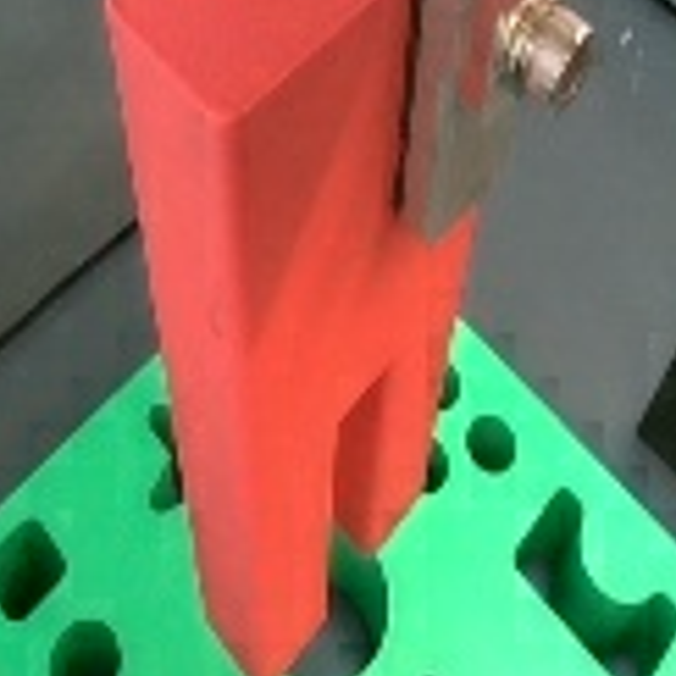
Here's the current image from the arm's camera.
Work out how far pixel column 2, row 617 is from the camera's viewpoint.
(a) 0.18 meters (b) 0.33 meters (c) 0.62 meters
b
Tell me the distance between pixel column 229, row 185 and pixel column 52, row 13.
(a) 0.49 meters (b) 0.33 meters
a
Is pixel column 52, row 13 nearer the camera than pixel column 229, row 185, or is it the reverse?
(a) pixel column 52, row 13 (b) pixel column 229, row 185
b
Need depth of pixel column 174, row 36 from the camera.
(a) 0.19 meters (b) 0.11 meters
b
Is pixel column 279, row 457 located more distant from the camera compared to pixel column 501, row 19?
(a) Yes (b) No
a
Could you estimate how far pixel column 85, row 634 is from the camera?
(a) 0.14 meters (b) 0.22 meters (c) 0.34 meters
c
